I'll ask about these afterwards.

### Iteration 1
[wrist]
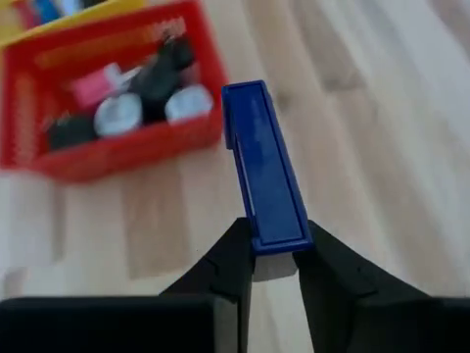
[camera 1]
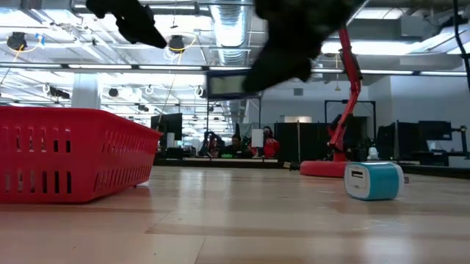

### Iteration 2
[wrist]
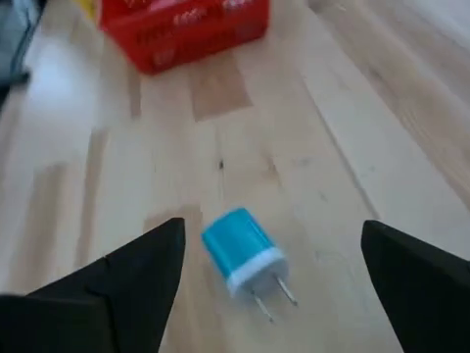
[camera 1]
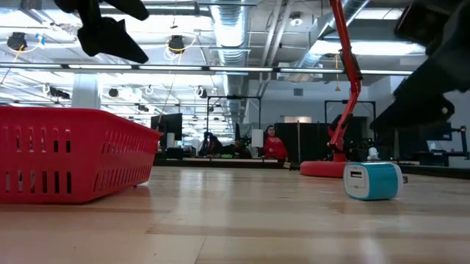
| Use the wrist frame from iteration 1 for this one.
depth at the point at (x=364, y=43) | 28.9 centimeters. |
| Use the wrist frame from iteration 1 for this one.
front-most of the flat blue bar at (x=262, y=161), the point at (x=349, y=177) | The flat blue bar at (x=262, y=161). |
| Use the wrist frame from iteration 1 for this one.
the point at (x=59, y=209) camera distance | 24.4 centimeters. |
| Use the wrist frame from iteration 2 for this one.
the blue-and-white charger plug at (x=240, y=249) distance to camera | 14.3 centimeters. |
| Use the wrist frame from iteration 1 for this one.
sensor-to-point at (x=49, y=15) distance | 28.9 centimeters. |
